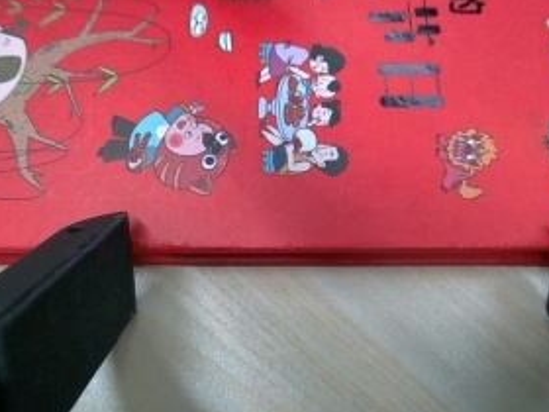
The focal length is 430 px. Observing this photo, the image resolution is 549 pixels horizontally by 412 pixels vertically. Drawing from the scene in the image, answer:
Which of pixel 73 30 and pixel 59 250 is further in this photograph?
pixel 73 30

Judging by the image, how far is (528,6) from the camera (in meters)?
0.099

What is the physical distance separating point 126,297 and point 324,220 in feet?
0.130

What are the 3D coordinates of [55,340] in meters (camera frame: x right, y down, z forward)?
(-0.030, 0.019, 0.061)

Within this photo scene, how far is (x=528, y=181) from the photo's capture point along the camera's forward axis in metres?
0.085

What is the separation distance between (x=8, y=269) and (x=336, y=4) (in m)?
0.088

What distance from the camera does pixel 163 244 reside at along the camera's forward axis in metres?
0.085

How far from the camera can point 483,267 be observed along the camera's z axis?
84mm

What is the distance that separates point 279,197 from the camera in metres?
0.087

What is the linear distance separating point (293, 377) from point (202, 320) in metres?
0.022

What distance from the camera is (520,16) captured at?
98 mm

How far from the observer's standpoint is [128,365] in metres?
0.089

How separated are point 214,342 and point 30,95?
70 millimetres

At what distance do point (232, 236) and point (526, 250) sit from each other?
5.8cm

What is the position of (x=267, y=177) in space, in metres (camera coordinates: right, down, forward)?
(-0.001, -0.006, 0.088)

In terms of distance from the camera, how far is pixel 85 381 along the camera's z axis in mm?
68

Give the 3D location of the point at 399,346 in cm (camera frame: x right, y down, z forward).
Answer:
(2.7, 3.0, 9.0)

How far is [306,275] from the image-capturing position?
86 mm

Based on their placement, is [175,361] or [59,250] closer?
[59,250]

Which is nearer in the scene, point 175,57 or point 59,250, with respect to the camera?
point 59,250

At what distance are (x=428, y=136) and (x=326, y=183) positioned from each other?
0.025 meters
